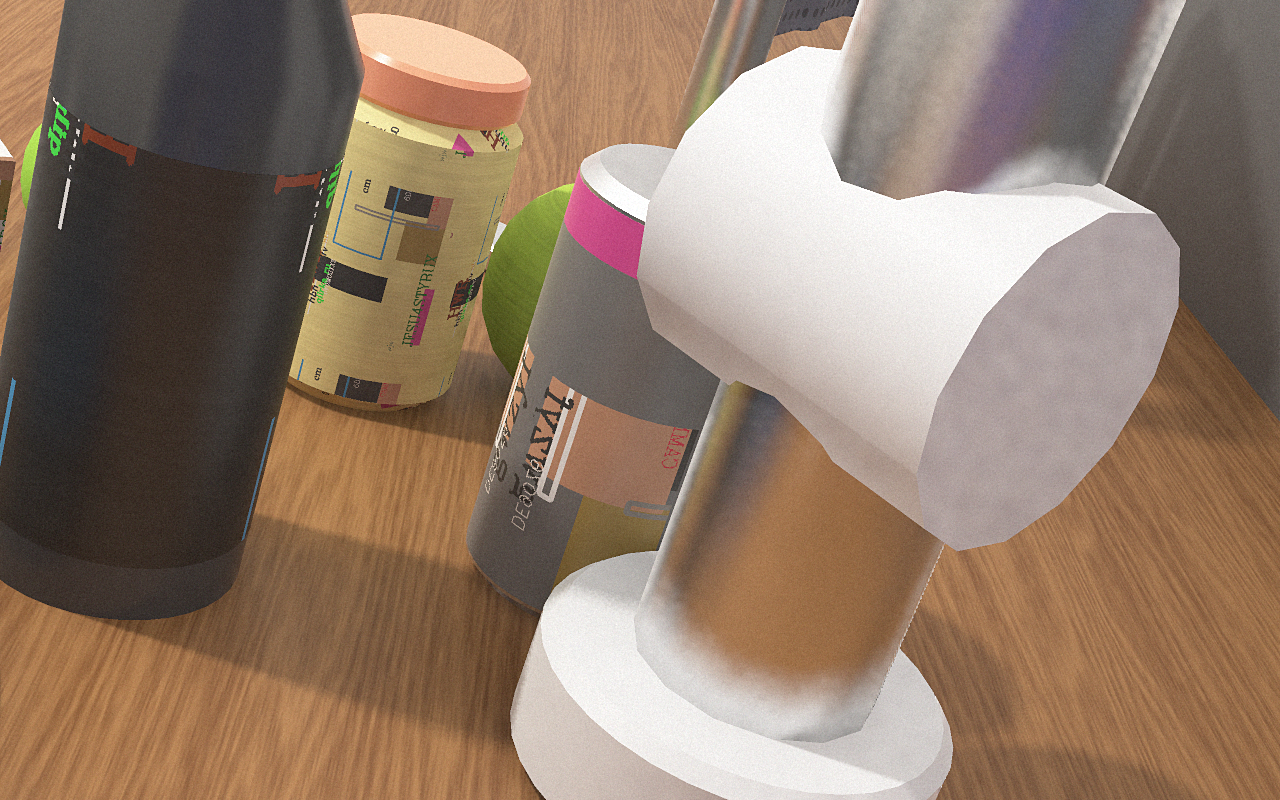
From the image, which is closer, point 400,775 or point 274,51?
point 274,51

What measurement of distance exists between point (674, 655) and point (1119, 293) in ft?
0.421

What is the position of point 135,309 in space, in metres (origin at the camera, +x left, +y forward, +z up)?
(0.111, 0.395, 0.020)

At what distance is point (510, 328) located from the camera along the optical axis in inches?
22.99

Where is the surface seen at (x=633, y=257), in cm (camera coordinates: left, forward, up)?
(0.2, 44.5, 3.5)

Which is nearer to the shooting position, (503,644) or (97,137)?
(97,137)

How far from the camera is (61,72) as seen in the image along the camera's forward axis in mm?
389

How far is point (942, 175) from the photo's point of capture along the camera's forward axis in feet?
1.161

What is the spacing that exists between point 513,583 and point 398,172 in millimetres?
130

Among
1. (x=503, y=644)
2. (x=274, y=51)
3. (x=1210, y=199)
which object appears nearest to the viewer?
(x=274, y=51)

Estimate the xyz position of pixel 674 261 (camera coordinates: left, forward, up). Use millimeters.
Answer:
(-8, 391, 30)

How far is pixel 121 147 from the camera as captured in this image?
38.2cm

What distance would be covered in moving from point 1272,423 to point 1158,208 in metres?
0.246

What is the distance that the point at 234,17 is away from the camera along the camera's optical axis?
1.233 ft

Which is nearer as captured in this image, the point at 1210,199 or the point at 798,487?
the point at 798,487

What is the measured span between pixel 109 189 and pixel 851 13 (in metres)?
0.529

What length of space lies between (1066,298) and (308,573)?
22.1 cm

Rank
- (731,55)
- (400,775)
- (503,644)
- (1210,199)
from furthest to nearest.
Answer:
(1210,199) → (731,55) → (503,644) → (400,775)

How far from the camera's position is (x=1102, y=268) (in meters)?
0.357

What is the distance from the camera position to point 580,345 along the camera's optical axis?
458mm

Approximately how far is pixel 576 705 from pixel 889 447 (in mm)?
100

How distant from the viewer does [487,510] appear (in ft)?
1.614

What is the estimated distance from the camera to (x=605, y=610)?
435 mm
